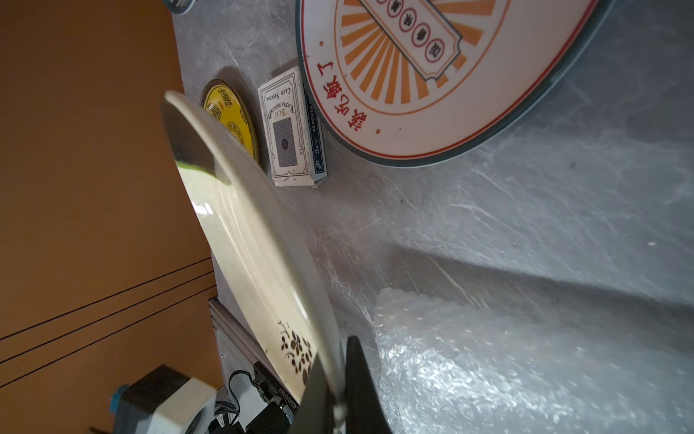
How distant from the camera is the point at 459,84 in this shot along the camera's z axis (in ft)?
0.463

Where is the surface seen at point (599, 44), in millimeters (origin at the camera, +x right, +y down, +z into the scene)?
(115, -69, 107)

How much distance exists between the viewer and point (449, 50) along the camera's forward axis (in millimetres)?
142

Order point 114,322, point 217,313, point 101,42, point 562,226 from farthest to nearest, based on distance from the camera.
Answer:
point 217,313, point 114,322, point 101,42, point 562,226

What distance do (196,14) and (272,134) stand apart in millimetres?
230

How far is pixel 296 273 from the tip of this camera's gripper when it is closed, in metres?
0.045

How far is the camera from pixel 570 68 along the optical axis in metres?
0.115

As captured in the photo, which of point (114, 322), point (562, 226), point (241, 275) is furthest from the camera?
point (114, 322)

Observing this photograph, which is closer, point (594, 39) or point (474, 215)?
point (594, 39)

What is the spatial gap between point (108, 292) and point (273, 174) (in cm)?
44.0

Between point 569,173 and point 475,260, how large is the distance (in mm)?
68

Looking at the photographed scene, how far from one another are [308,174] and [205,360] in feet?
2.111

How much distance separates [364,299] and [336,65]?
0.197 metres

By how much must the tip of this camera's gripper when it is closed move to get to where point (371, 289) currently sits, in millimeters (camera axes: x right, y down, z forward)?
(29, 18, 137)

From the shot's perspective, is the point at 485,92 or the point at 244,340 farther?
the point at 244,340

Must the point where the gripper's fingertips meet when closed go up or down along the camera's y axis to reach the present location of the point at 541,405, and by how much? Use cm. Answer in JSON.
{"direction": "down", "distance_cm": 5.3}

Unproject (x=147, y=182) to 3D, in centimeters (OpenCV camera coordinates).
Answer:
(-36.1, -5.3, 45.5)

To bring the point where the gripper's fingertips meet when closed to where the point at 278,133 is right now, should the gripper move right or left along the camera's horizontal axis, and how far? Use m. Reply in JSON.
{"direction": "left", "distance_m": 0.062}

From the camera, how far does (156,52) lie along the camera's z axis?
42.3 centimetres

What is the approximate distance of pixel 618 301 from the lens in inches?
4.80

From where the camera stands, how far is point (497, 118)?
12.4 centimetres

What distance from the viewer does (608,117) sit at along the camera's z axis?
11.0 centimetres

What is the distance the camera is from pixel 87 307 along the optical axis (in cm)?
43.0

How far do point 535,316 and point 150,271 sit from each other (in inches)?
24.08

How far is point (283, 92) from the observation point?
0.222m

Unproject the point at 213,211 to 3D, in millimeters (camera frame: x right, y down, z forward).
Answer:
(-84, -1, 162)

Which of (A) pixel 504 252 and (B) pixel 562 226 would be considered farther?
(A) pixel 504 252
